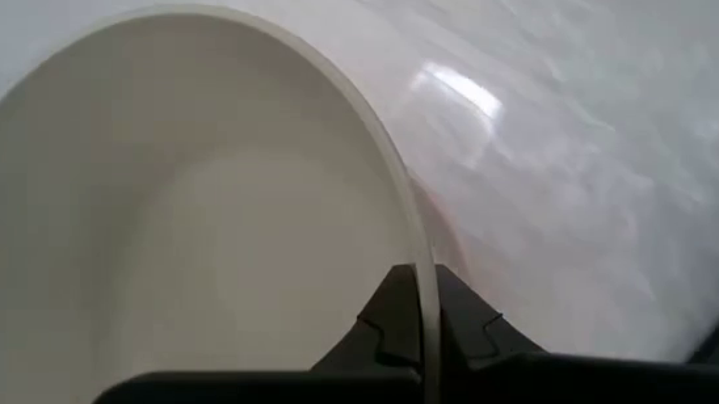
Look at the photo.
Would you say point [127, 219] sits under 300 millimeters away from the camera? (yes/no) Yes.
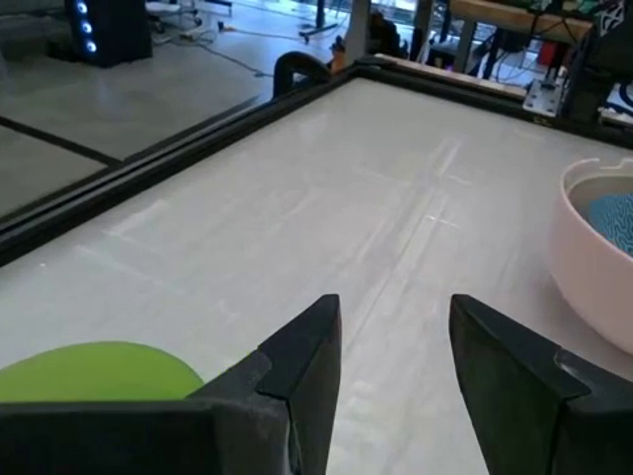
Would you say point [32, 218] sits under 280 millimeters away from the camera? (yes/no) No.
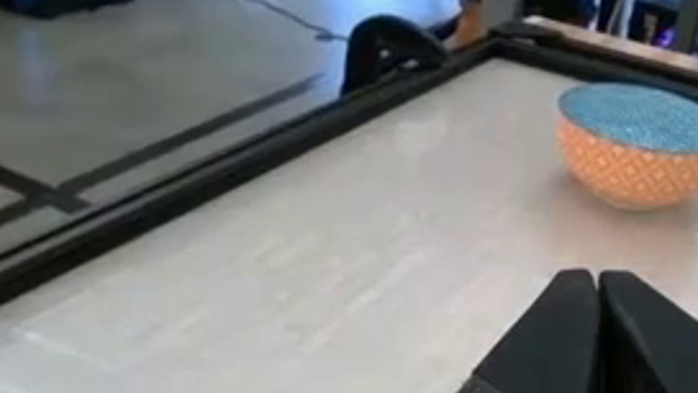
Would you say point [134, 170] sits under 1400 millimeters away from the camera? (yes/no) No.
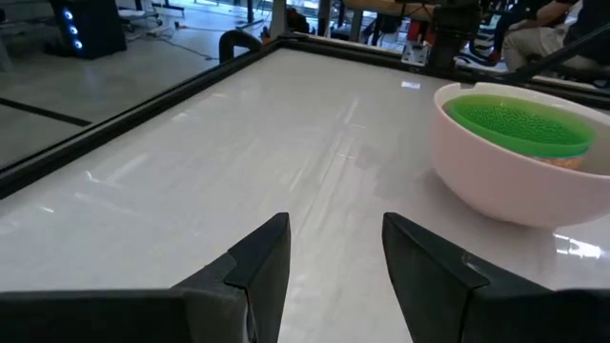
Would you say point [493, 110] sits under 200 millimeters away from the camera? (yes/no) No.
